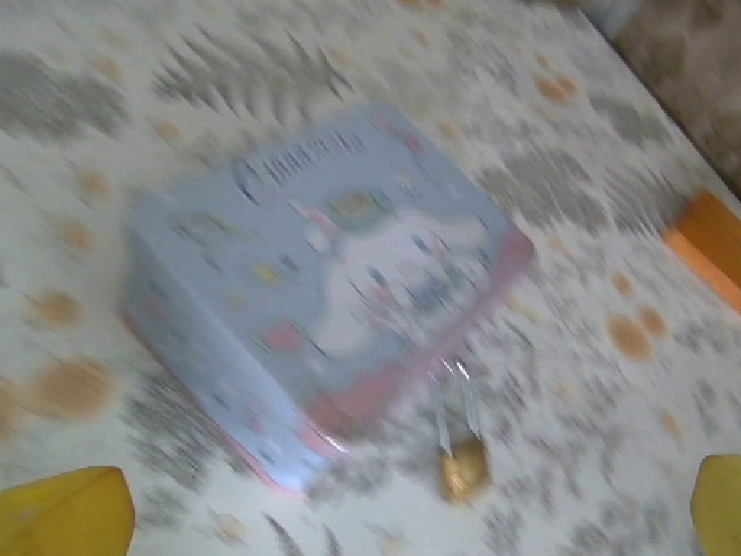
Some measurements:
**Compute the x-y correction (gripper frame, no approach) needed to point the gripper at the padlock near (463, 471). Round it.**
right: 3 cm / down: 14 cm

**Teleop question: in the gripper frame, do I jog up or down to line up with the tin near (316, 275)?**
down

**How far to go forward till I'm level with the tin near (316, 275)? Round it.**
14 cm

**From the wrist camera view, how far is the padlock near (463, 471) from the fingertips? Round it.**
20 cm

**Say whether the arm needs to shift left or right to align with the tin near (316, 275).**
left

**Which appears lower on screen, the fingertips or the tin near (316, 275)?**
the fingertips

